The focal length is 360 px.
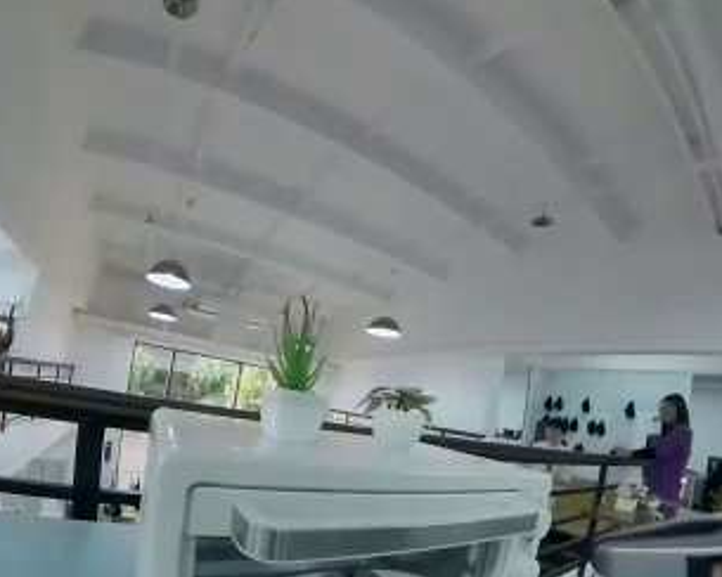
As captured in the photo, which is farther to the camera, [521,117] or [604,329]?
[604,329]

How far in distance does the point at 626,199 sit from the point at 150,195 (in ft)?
17.882

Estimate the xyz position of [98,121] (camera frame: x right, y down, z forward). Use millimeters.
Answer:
(-2647, -1915, 3287)

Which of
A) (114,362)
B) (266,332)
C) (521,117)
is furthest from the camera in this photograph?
(266,332)

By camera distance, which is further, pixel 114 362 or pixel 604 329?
pixel 114 362

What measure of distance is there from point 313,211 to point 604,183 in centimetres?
328.0

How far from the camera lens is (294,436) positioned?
0.946 ft

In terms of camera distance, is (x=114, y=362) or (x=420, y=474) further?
(x=114, y=362)

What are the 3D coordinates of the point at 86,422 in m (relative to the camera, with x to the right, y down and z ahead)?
(-0.576, 0.241, 0.593)

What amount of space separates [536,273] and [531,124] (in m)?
2.345

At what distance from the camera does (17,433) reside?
3041mm

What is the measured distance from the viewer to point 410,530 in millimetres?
187

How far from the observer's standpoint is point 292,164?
4042 mm

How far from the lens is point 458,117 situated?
325.0 cm

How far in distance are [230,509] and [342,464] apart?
85 mm

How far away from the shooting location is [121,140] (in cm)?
354.2

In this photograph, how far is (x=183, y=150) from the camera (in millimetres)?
3834

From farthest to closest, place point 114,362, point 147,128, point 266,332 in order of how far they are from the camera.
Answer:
point 266,332
point 114,362
point 147,128

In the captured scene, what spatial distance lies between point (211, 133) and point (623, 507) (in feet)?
15.166

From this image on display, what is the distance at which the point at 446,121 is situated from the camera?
3.319 meters

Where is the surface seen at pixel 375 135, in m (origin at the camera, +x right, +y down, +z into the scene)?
(0.139, -1.504, 3.587)

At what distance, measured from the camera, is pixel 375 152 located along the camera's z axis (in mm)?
3764

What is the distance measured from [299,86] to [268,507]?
3.604 meters
